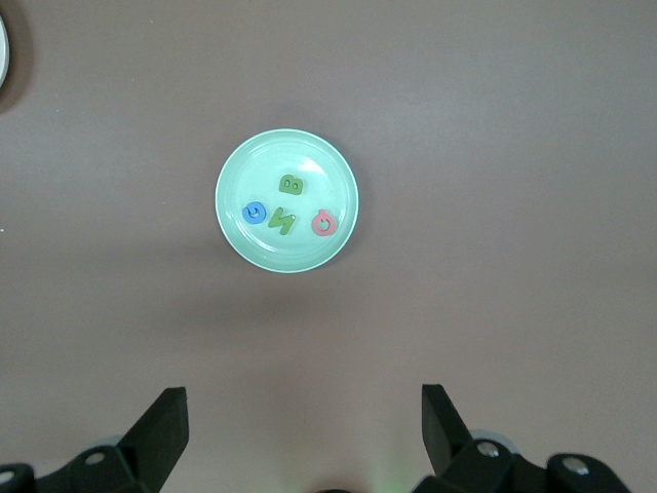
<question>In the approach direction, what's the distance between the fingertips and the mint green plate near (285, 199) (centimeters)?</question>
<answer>41.9</answer>
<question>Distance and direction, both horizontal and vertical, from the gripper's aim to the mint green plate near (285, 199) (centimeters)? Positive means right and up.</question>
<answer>[-5.0, +8.1]</answer>
